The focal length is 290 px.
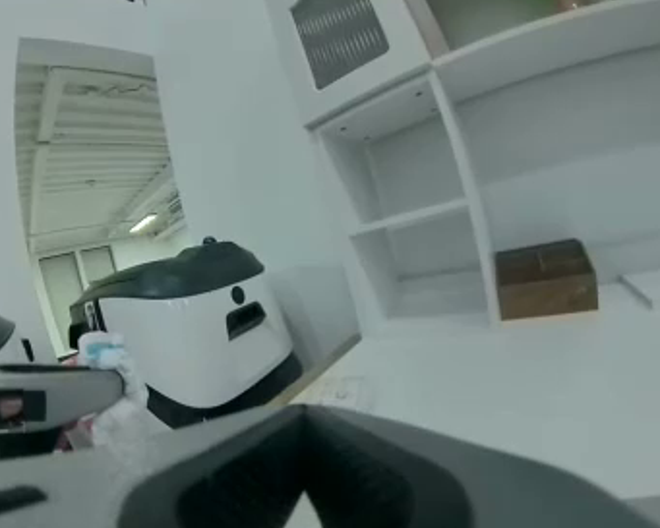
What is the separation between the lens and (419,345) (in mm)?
540

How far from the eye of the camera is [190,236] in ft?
4.52

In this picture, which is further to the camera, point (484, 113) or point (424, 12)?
point (484, 113)

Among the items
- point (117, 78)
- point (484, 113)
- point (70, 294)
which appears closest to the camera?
point (484, 113)

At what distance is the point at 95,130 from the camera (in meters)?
1.92

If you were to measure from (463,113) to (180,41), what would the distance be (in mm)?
1367

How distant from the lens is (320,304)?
101.6cm

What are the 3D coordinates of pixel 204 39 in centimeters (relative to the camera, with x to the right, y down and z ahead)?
(-54.5, -99.5, 104.1)

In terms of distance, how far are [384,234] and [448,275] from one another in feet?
0.67

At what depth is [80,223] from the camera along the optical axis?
369.0 centimetres

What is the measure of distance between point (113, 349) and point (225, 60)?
123.3 centimetres

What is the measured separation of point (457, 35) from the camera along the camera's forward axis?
0.59 meters

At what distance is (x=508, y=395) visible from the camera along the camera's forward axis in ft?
1.04

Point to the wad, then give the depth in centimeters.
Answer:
[97, 354], 17.4 centimeters

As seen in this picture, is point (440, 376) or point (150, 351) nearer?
point (440, 376)

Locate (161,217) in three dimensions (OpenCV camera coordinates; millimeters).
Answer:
(-2625, -734, 4148)

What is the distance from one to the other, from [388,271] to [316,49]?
56.3cm

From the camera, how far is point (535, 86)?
21.49 inches
